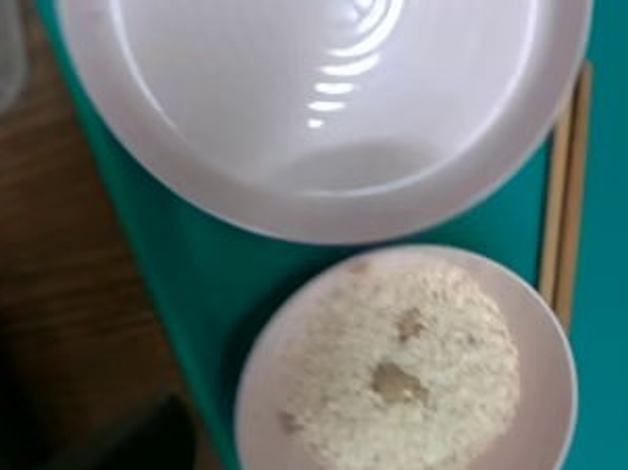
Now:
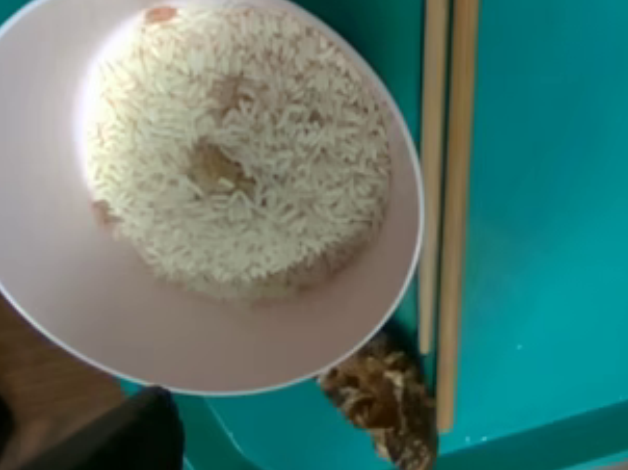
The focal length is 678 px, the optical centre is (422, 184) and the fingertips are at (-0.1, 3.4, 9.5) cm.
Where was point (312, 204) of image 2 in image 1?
[470, 407]
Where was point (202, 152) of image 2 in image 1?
[384, 370]
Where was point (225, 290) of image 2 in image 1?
out of view
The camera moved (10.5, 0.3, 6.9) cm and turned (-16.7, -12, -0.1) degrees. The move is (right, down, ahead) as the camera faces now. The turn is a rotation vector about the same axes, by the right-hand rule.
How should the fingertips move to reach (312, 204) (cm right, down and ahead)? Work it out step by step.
In image 1: (470, 407)
Lens distortion: small
Corrected for the turn = (470, 407) rotated by (16.7, 12, 0.1) degrees = (611, 206)
Shift in x = 611 - 312 = 299 px
Pixels from centre = 611 - 422 = 189 px
Depth = (focal length × move right - pixels from centre × move ahead) / shift = (678 × 10.5 - 189 × 6.9) / 299 = (7119 - 1304.1) / 299 = 5814.9 / 299 = 19.4 cm
Right of the camera = (x - centre x) × depth / focal length = (312 - 422) × 19.4 / 678 = -3.1 cm
Down from the camera = (y - centre y) × depth / focal length = (204 - 184) × 19.4 / 678 = 0.6 cm
From the fingertips = (right, down, depth) - fingertips = (-3.1, 0.6, 19.4) - (-0.1, 3.4, 9.5) = (-3.0, -2.8, 9.9) cm
Between the fingers? no
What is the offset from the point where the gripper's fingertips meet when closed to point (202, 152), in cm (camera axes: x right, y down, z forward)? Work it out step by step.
In image 1: (384, 370)
Lens distortion: small
Corrected for the turn = (384, 370) rotated by (16.7, 12, 0.1) degrees = (527, 168)
Shift in x = 527 - 202 = 325 px
Pixels from centre = 527 - 422 = 105 px
Depth = (focal length × move right - pixels from centre × move ahead) / shift = (678 × 10.5 - 105 × 6.9) / 325 = (7119 - 724.5) / 325 = 6394.5 / 325 = 19.7 cm
Right of the camera = (x - centre x) × depth / focal length = (202 - 422) × 19.7 / 678 = -6.4 cm
Down from the camera = (y - centre y) × depth / focal length = (152 - 184) × 19.7 / 678 = -0.9 cm
From the fingertips = (right, down, depth) - fingertips = (-6.4, -0.9, 19.7) - (-0.1, 3.4, 9.5) = (-6.3, -4.3, 10.2) cm
Between the fingers? no
